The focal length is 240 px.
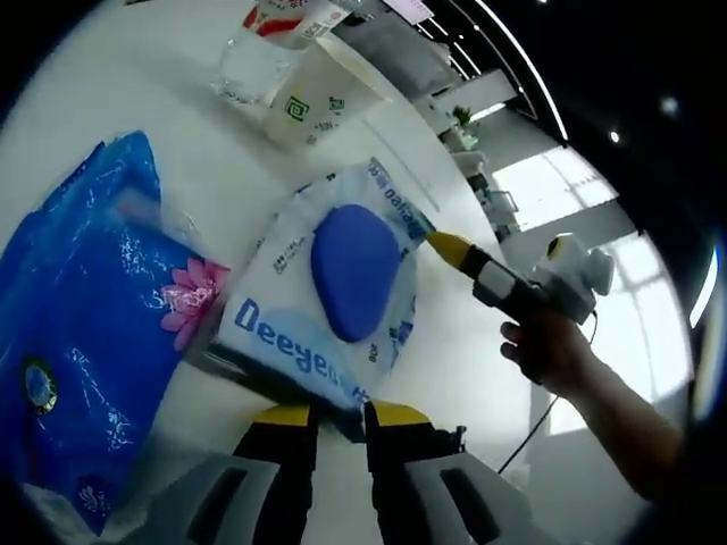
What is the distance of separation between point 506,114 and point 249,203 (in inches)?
195.98

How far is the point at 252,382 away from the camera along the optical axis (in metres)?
0.102

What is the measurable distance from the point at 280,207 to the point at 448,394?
0.223 metres

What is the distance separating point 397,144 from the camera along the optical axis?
0.283 meters

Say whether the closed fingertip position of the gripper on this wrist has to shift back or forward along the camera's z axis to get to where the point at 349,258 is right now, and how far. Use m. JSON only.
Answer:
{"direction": "forward", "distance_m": 0.026}

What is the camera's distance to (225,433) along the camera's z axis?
0.085m

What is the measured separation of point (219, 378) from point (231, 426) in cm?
2.4

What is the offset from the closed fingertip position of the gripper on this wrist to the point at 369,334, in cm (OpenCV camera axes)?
(1.3, -1.9, 2.3)

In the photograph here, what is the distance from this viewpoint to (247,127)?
134mm

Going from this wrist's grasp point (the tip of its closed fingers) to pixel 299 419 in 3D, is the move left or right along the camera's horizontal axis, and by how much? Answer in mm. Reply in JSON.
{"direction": "left", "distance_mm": 19}

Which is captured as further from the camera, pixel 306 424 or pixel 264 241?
pixel 264 241

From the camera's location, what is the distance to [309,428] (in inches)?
3.17

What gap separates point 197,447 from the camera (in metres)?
0.073

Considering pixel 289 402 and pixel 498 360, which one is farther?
pixel 498 360

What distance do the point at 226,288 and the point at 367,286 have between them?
8.6cm

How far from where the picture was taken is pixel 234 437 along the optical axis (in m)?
0.087

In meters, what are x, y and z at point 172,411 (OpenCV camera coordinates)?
(-0.079, 0.056, 0.072)

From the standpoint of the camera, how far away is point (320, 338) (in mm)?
124

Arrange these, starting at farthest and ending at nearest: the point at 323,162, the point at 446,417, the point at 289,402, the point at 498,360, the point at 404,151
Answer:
1. the point at 498,360
2. the point at 404,151
3. the point at 446,417
4. the point at 323,162
5. the point at 289,402

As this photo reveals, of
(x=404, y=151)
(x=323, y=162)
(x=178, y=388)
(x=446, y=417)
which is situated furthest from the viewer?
(x=404, y=151)

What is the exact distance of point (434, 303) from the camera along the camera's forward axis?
22.8 cm

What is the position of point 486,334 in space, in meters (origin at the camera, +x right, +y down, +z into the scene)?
(0.203, 0.076, 0.317)

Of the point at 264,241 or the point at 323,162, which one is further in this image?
the point at 323,162

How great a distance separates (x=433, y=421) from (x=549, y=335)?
0.130m

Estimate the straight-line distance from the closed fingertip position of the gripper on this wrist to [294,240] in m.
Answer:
0.081

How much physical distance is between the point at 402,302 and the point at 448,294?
9.9cm

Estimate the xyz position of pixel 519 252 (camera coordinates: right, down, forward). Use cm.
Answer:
(171.8, -32.3, 202.4)
